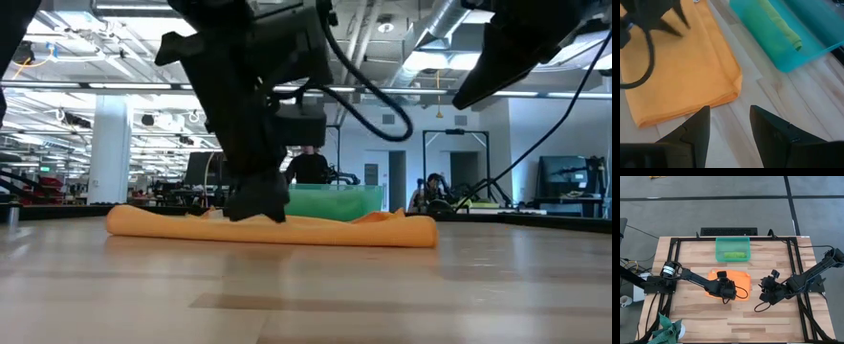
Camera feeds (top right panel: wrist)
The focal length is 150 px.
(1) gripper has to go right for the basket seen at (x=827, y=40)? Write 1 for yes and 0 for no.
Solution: 1
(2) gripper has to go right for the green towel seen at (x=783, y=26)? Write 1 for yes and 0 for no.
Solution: 1
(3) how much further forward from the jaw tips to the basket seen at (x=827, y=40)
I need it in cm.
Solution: roughly 30.4cm
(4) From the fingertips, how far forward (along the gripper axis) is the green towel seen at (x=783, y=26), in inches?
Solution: roughly 8.8in
